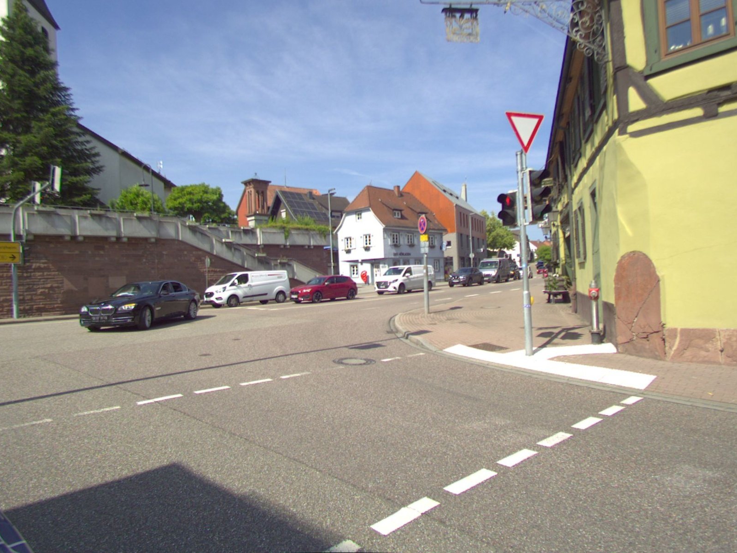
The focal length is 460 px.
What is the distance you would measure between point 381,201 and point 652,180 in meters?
41.8

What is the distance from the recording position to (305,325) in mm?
14855

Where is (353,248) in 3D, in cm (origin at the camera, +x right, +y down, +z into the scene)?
(-160, -281, 4776)

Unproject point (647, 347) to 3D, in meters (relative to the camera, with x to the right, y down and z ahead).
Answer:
(4.46, 1.11, 7.64)

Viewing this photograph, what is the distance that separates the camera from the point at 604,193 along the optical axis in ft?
31.0

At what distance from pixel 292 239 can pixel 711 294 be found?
106ft

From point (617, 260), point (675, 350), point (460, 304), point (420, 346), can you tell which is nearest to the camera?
point (675, 350)

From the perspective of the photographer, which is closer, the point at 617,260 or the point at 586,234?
the point at 617,260

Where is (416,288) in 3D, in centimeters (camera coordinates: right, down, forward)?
(319, 81, 3147)

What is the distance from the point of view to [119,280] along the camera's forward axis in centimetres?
2463

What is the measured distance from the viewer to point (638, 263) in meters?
7.69

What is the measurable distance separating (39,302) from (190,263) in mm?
8405

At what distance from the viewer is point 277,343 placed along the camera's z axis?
10871mm

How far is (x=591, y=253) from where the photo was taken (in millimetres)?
11722

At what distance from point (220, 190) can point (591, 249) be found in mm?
30085

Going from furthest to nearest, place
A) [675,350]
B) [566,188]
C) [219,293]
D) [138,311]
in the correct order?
[219,293] > [566,188] > [138,311] > [675,350]

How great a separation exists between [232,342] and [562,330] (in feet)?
25.9

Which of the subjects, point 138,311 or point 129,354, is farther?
point 138,311

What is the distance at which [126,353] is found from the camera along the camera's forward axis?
9435 millimetres

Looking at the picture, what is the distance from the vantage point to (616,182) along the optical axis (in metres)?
8.47

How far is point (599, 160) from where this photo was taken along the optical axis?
10.0 metres

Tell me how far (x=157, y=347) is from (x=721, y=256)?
421 inches
